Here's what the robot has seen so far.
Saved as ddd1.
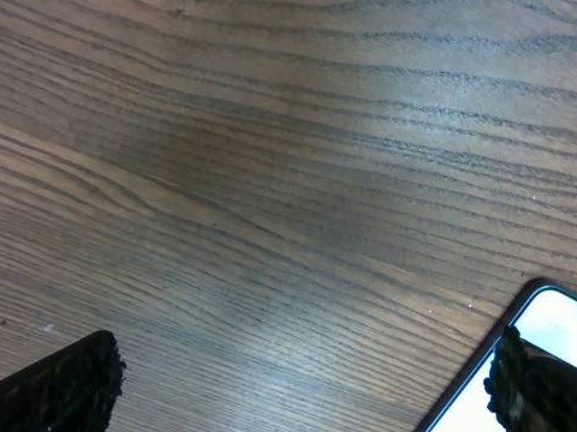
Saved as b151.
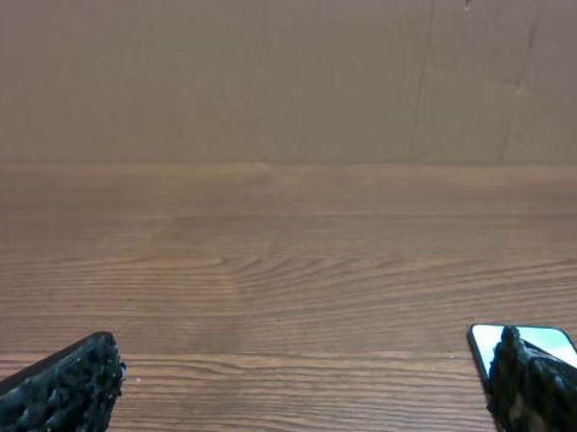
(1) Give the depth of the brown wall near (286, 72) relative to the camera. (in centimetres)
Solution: That's 55.2 centimeters.
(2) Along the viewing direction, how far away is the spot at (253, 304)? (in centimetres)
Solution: It's 34.5 centimeters away.
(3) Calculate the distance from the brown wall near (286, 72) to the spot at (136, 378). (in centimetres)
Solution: They're about 43.0 centimeters apart.
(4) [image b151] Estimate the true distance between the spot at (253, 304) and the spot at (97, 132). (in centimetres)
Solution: Around 42.4 centimeters, point to point.
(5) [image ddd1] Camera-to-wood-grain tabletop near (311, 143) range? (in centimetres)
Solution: About 16.9 centimeters from the camera.
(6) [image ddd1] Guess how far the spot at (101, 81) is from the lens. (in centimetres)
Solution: The depth is 17.0 centimeters.
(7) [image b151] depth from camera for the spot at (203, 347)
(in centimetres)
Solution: 30.6 centimeters from the camera.
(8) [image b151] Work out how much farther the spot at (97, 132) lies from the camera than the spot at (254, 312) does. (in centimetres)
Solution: Depth difference is 27.5 centimeters.
